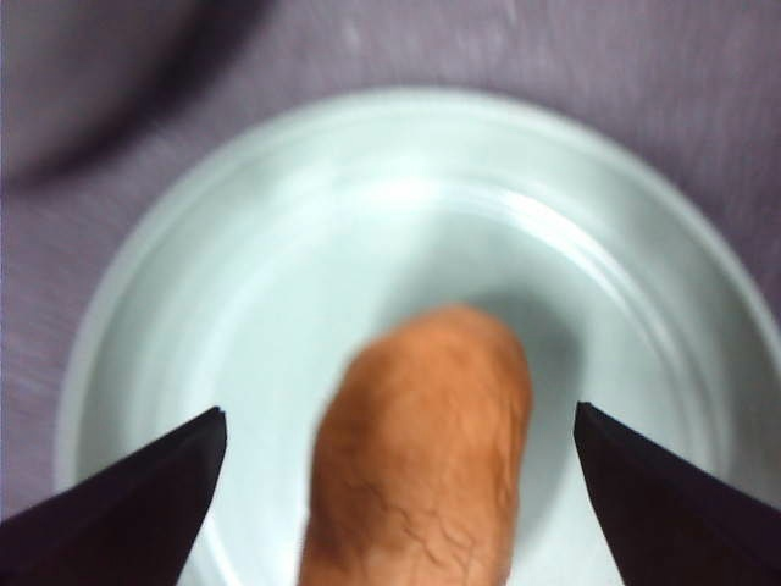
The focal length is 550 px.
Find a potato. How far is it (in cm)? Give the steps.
Location: (421, 453)
Edge pixels: (315, 437), (520, 461)
Span in the image = sqrt((520 - 315)**2 + (461 - 437)**2) = 206 px
Actual span ~ 4.4 cm
Distance from the camera = focal length * actual span / span in the image = 550 * 4.4 / 206 = 11.7 cm
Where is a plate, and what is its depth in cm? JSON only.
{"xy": [245, 294], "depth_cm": 18.0}
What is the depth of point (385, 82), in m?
0.189
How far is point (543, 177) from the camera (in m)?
0.159
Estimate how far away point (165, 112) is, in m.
0.204
